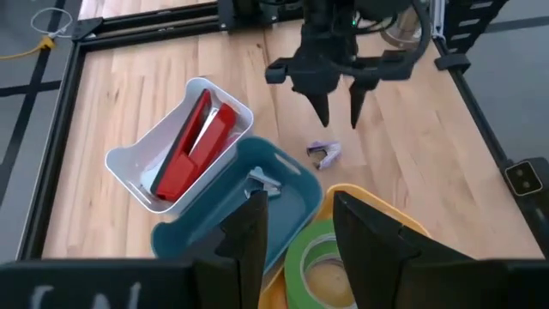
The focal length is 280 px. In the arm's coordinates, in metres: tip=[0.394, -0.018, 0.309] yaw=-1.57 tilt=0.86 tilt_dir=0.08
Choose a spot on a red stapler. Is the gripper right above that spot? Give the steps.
Red stapler: pixel (207, 128)
Going straight down, the gripper lands at: (304, 274)
Error right in the picture ~ -0.138 m
Error up in the picture ~ 0.204 m
Picture right, in the arm's axes = (cos(yaw), sin(yaw)) = (cos(-1.57), sin(-1.57)) = (0.001, -1.000)
Picture up, in the arm's axes = (-sin(yaw), cos(yaw)) = (1.000, 0.001)
Move = error right * picture right + error up * picture up = -0.138 * (0.001, -1.000) + 0.204 * (1.000, 0.001) = (0.204, 0.138) m
Goal = tip + move = (0.394, -0.018) + (0.204, 0.138) = (0.598, 0.120) m
Length of the move = sqrt(0.204**2 + 0.138**2) = 0.246 m
Lined up (within 0.02 m)? 0.246 >= 0.02, so no
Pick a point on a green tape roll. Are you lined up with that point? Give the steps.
Green tape roll: pixel (313, 252)
Going straight down, the gripper lands at: (304, 274)
Error right in the picture ~ 0.012 m
Error up in the picture ~ 0.025 m
Picture right, in the arm's axes = (cos(yaw), sin(yaw)) = (cos(-1.57), sin(-1.57)) = (0.001, -1.000)
Picture up, in the arm's axes = (-sin(yaw), cos(yaw)) = (1.000, 0.001)
Move = error right * picture right + error up * picture up = 0.012 * (0.001, -1.000) + 0.025 * (1.000, 0.001) = (0.025, -0.012) m
Goal = tip + move = (0.394, -0.018) + (0.025, -0.012) = (0.419, -0.030) m
Length of the move = sqrt(0.025**2 + (-0.012)**2) = 0.028 m
Lined up (within 0.02 m)? 0.028 >= 0.02, so no
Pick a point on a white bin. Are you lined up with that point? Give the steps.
White bin: pixel (130, 160)
Going straight down, the gripper lands at: (304, 274)
Error right in the picture ~ -0.259 m
Error up in the picture ~ 0.165 m
Picture right, in the arm's axes = (cos(yaw), sin(yaw)) = (cos(-1.57), sin(-1.57)) = (0.001, -1.000)
Picture up, in the arm's axes = (-sin(yaw), cos(yaw)) = (1.000, 0.001)
Move = error right * picture right + error up * picture up = -0.259 * (0.001, -1.000) + 0.165 * (1.000, 0.001) = (0.165, 0.259) m
Goal = tip + move = (0.394, -0.018) + (0.165, 0.259) = (0.559, 0.241) m
Length of the move = sqrt(0.165**2 + 0.259**2) = 0.307 m
Lined up (within 0.02 m)? 0.307 >= 0.02, so no
